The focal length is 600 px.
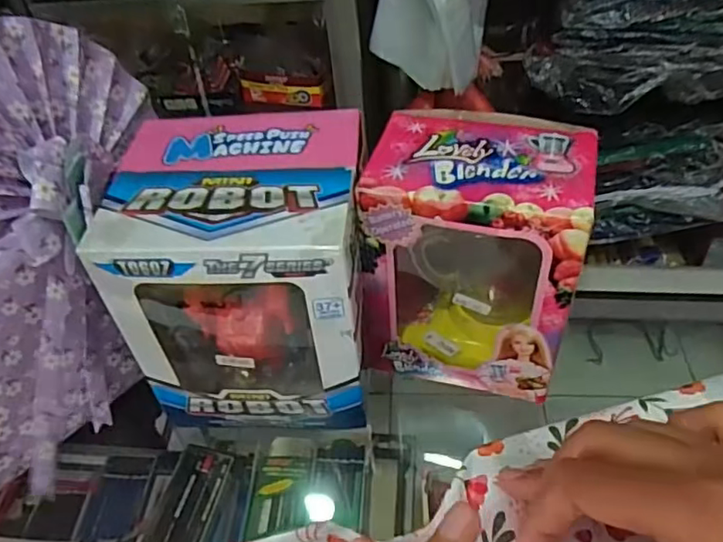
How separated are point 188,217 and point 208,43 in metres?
0.990

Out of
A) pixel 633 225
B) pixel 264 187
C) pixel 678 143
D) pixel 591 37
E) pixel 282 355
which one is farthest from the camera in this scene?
pixel 633 225

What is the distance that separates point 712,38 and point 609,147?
24.3cm

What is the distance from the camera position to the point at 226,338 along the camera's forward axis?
304 mm

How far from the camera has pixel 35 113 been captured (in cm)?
29.9

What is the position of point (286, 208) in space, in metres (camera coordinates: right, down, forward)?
(-0.034, -0.029, 0.274)

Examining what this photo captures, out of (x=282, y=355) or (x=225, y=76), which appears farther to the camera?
(x=225, y=76)

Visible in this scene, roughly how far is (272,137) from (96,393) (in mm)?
184

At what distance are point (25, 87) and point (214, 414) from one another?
0.199 meters

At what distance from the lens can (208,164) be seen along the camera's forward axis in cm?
31.3

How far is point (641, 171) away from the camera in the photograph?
1.103 m

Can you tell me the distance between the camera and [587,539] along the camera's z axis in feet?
0.701

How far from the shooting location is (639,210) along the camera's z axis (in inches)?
45.50

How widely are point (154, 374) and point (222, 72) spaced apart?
88.7 cm

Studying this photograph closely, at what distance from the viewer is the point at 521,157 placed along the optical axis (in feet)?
0.952

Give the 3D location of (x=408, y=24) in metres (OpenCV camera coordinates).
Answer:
(0.073, -0.383, 0.925)

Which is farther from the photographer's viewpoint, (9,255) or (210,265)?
(9,255)

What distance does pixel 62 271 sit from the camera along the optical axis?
0.294m

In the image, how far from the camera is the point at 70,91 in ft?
1.049

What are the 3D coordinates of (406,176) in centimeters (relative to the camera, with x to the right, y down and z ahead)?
(2.2, -4.6, 28.7)

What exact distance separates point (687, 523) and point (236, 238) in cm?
19.2

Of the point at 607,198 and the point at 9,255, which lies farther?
the point at 607,198

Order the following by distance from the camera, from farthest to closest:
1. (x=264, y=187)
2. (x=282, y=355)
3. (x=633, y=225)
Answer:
(x=633, y=225) > (x=282, y=355) > (x=264, y=187)
